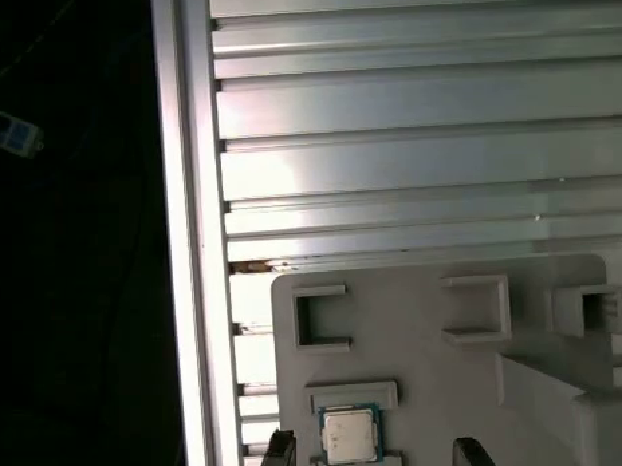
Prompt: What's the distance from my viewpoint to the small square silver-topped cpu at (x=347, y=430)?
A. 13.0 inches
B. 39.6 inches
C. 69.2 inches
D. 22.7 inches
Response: A.

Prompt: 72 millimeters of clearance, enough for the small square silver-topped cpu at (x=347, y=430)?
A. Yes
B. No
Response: A.

